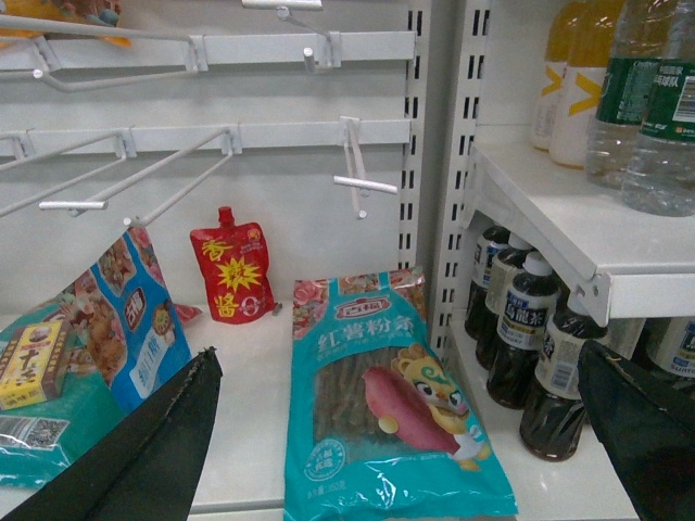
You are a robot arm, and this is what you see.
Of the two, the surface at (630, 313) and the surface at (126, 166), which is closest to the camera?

The surface at (630, 313) is closest.

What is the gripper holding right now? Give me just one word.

Nothing

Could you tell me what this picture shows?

It shows white store-style shelves with packaged foods, a red pouch and various bottles, with two dark gripper fingers in the foreground.

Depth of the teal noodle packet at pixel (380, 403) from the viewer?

I'd estimate 44.3 centimeters.

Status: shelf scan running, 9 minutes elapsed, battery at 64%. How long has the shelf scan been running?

9 minutes

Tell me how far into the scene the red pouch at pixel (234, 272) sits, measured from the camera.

Approximately 61.2 centimeters.

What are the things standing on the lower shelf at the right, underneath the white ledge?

They are bottles of dark liquid with black or white caps and pale labels.

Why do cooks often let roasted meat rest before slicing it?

Resting helps the meat hold on to more of its juices when it is cut.

